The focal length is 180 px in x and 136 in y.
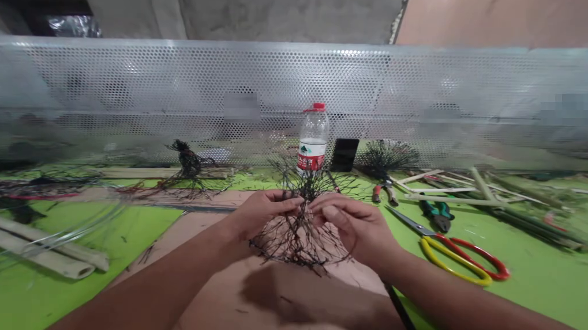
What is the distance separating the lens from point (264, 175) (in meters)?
0.676

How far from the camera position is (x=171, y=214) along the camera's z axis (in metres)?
0.432

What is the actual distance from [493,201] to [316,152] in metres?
0.512

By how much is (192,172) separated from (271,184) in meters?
0.263

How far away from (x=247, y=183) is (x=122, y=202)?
1.155 ft

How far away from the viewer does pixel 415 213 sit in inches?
18.30

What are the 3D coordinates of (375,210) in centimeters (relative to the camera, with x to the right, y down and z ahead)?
(10.5, 7.8, 23.6)

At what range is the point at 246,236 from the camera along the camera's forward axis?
278mm

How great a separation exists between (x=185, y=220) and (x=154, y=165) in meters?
0.488

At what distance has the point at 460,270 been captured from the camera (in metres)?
0.307

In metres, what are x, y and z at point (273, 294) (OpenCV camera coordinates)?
(-0.031, 0.254, 0.257)

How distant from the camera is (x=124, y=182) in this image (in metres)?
0.587

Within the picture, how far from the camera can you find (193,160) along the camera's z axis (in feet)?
1.876

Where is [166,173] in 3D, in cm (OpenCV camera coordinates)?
(-45.6, 3.9, 63.0)

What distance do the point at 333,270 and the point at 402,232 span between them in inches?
7.67

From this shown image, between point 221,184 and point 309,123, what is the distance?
0.381 metres

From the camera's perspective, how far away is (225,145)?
113.3 cm

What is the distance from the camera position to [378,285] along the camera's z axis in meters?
0.277
